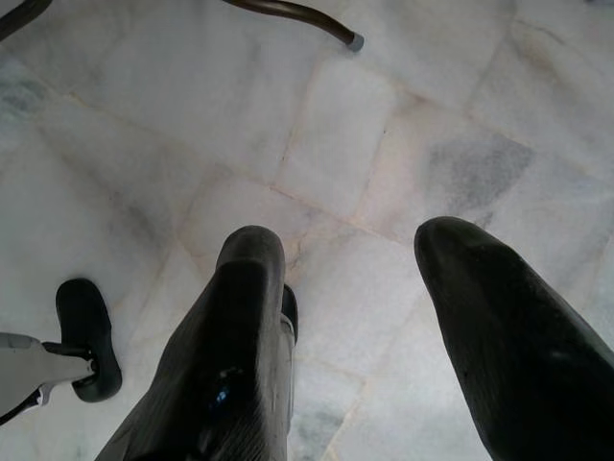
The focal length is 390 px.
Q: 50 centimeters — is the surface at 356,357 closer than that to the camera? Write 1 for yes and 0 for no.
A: 0
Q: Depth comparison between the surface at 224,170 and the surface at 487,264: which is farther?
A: the surface at 224,170
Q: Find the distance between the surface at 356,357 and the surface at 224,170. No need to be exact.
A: 38 centimeters
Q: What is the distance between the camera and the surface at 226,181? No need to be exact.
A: 64 centimeters
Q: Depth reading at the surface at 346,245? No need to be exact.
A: 64 centimeters
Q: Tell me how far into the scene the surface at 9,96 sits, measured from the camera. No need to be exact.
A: 64 centimeters
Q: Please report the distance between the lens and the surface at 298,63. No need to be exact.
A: 66 centimeters
